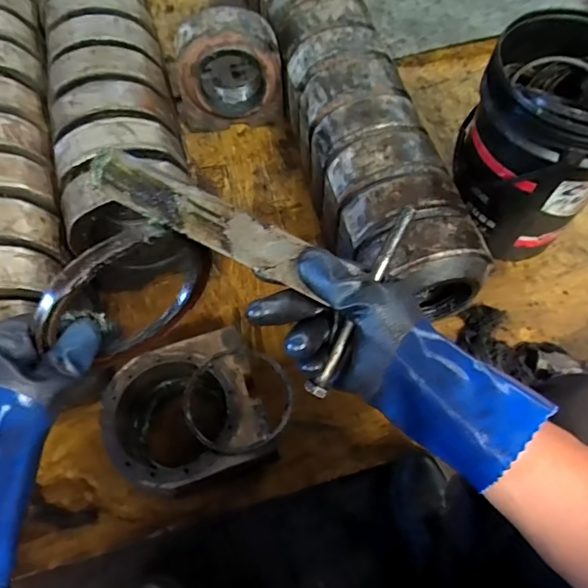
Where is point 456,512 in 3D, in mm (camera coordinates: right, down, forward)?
(176, 237, 483)

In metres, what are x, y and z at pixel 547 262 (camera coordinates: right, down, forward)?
(0.598, -0.072, 1.067)

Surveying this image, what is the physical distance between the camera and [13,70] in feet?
3.271

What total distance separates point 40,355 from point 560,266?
3.543 ft

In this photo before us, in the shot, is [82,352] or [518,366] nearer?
[82,352]

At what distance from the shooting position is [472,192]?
94.9 cm

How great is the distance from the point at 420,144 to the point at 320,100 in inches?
9.06

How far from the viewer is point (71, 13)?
1.068 metres

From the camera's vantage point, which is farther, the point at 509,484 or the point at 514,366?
the point at 514,366

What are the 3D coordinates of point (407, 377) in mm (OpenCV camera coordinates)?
(75, 55, 304)

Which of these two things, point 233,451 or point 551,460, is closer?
point 551,460

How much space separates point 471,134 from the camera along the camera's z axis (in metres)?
0.928

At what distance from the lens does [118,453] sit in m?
0.721

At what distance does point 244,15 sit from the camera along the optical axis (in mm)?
1049

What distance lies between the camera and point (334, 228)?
96.5 centimetres

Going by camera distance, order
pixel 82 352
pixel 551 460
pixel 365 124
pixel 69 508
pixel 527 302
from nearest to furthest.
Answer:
pixel 551 460 → pixel 82 352 → pixel 69 508 → pixel 365 124 → pixel 527 302

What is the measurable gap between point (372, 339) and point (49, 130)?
0.907 meters

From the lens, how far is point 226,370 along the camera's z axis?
2.570ft

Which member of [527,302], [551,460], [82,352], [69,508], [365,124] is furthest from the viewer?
[527,302]

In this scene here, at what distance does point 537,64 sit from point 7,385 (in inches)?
36.95

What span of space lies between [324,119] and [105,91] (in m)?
0.410

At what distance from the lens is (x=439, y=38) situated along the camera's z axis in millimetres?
1418

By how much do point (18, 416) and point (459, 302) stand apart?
73.1 cm
